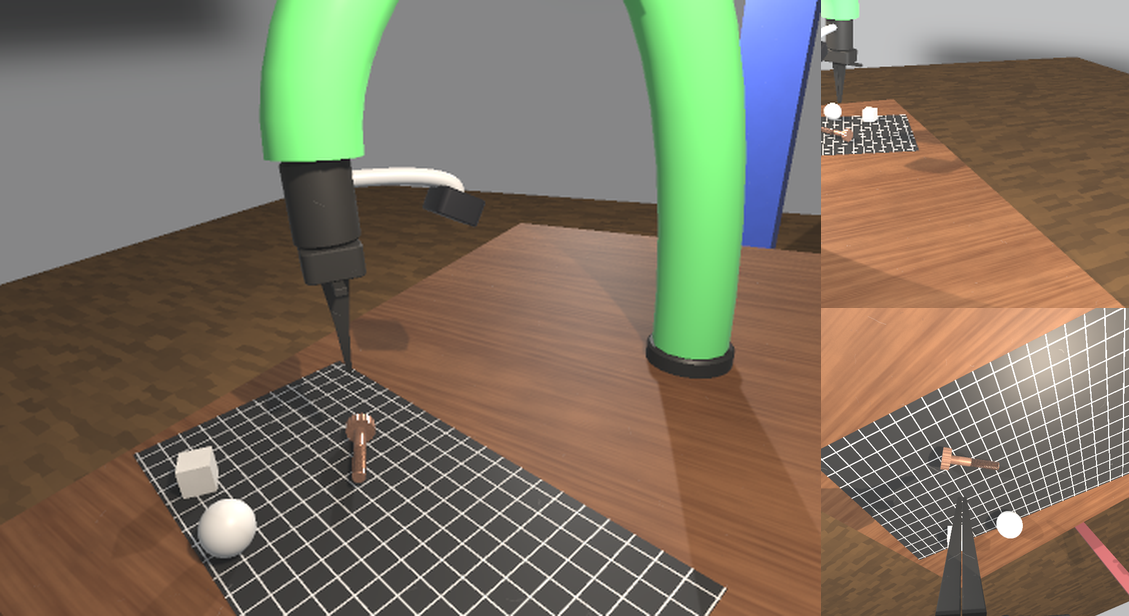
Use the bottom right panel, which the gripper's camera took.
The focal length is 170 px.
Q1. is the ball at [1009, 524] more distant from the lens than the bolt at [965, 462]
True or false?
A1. True

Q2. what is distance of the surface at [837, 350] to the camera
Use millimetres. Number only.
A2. 164

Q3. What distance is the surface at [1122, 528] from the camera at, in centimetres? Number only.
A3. 193

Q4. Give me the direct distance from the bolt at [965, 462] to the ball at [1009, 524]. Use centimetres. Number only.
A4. 12

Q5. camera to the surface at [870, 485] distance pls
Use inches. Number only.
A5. 9

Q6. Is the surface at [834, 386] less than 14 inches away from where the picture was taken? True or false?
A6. True

